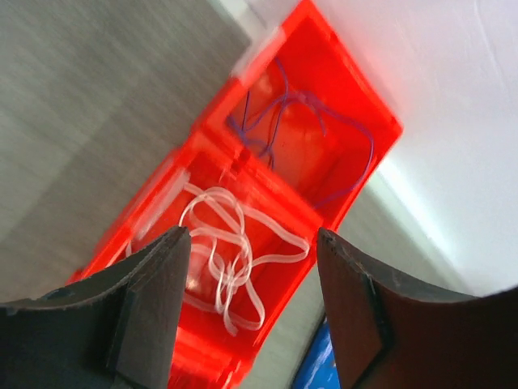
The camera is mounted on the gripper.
approach-axis distance from the gripper tips to the red crate at (317, 164) (centimeters):
15.7
the red crate at (317, 164) offset from gripper (L/R) (centimeters):
6.5 right
